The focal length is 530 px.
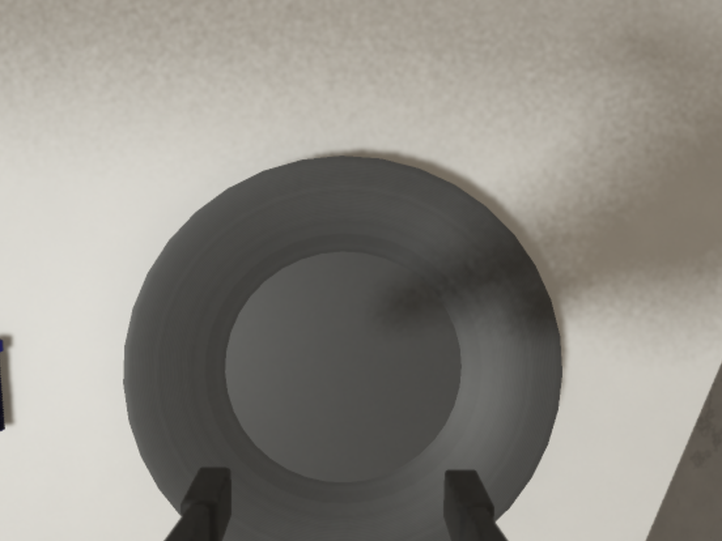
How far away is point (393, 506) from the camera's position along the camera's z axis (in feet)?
0.81

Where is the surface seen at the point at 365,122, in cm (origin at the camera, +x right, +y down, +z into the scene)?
(0.2, -6.6, 23.5)

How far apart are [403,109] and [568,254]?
0.10 meters

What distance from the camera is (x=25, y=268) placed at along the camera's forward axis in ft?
0.76

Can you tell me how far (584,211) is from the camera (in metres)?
0.25

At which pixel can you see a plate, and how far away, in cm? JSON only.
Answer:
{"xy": [343, 363], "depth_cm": 24.2}

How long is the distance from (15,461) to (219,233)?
0.15 m

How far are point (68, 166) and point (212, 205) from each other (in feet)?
0.23

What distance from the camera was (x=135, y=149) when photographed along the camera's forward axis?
0.23m

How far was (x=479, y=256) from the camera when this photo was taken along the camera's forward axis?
231mm

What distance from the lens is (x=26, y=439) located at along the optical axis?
241 millimetres

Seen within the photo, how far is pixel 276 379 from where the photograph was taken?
0.24 m

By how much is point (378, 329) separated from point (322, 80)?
0.373 feet

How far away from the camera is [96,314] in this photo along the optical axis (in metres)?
0.24

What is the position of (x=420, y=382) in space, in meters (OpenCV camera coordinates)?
(0.027, 0.051, 0.245)
